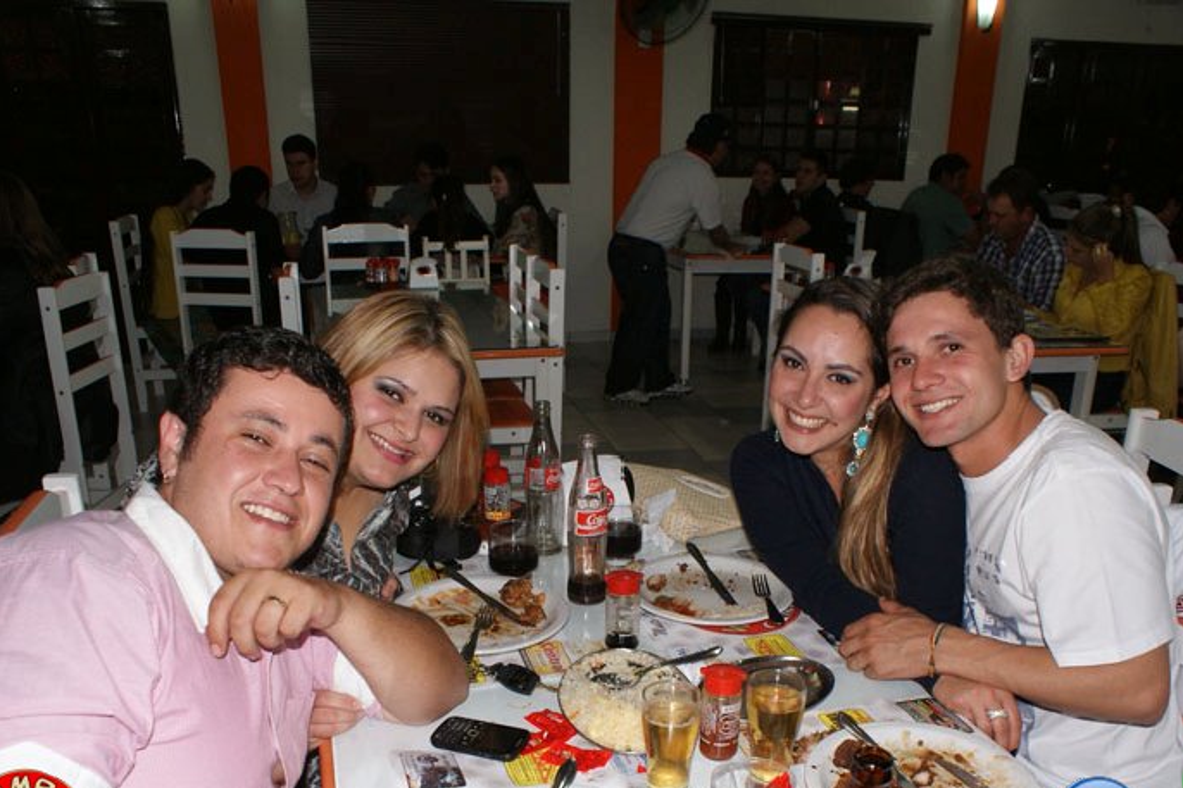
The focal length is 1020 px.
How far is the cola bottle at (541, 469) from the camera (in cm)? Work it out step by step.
Endpoints: (539, 400), (547, 555)
Real size ≈ 23.9 cm
Size in pixels = √((547 − 539)² + (555 − 400)²) = 155 px
Distance from the camera = focal length × real size / size in pixels = 1020 × 23.9 / 155 = 157.3 cm
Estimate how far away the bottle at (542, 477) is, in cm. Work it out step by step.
Endpoints: (544, 400), (544, 555)
Real size ≈ 23.9 cm
Size in pixels = 555 − 400 = 155 px
Distance from the camera = focal length × real size / size in pixels = 1020 × 23.9 / 155 = 157.3 cm
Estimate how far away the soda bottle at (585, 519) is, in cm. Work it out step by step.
Endpoints: (590, 434), (584, 605)
Real size ≈ 24.0 cm
Size in pixels = √((590 − 584)² + (605 − 434)²) = 171 px
Distance from the camera = focal length × real size / size in pixels = 1020 × 24.0 / 171 = 143.2 cm
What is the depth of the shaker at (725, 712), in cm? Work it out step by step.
Endpoints: (724, 662), (717, 761)
Real size ≈ 10.9 cm
Size in pixels = √((724 − 717)² + (761 − 662)²) = 99 px
Distance from the camera = focal length × real size / size in pixels = 1020 × 10.9 / 99 = 112.3 cm
